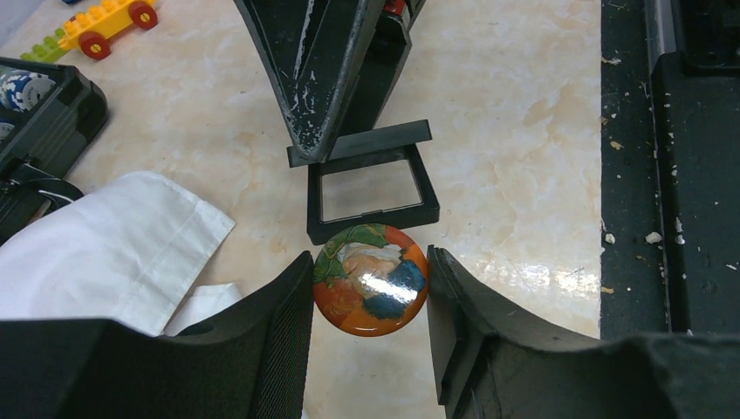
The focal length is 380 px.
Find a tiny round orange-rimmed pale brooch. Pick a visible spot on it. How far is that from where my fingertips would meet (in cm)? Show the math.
Where the fingertips would meet: at (376, 258), depth ≈ 14.9 cm
Tiny round orange-rimmed pale brooch: at (371, 271), depth ≈ 13.3 cm
Forward = object depth − fingertip depth = 13.3 − 14.9 = -1.6 cm
Right of the fingertips ≈ -0.2 cm
Down from the fingertips ≈ 0.2 cm
Total distance = √(forward² + right² + down²) = √((-1.6)² + (-0.2)² + 0.2²) = 1.6 cm
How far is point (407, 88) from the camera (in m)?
0.32
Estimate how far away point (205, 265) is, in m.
0.28
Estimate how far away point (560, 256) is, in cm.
22.9
